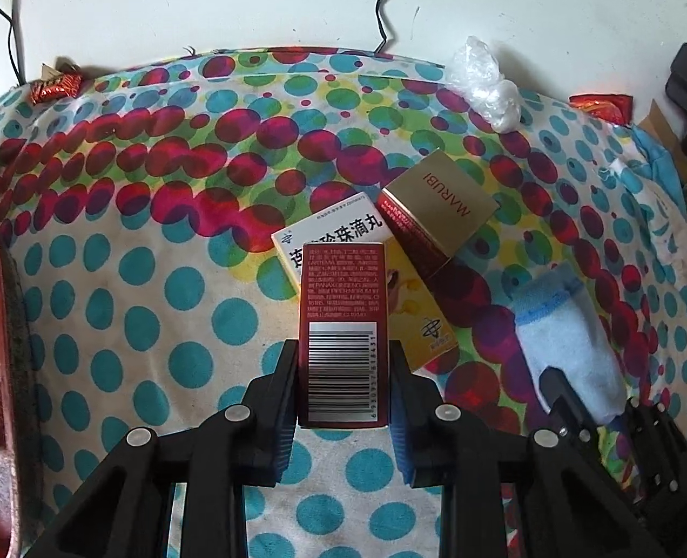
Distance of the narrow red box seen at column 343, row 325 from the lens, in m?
0.101
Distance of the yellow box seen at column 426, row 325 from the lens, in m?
0.140
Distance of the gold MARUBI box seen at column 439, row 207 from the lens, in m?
0.143
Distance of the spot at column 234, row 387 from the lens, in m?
0.153
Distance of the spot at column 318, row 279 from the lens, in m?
0.106
